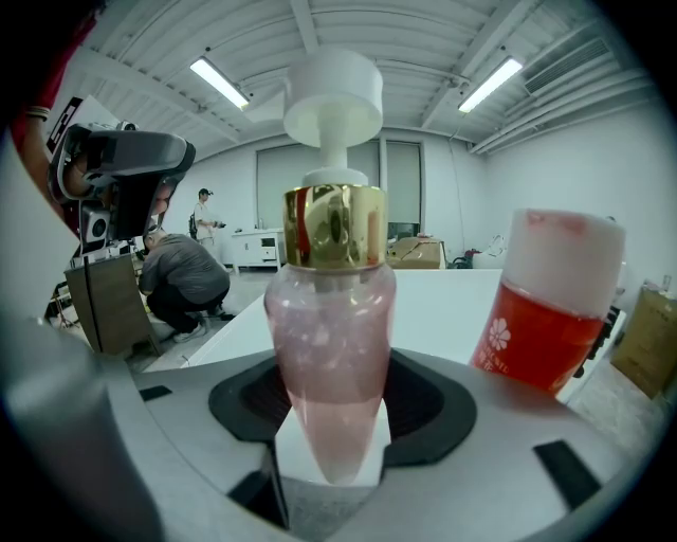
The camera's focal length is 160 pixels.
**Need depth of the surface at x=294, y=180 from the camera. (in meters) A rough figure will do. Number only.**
3.0

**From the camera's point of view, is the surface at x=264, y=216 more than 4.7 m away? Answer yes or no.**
No.

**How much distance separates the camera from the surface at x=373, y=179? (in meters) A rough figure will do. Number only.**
3.0

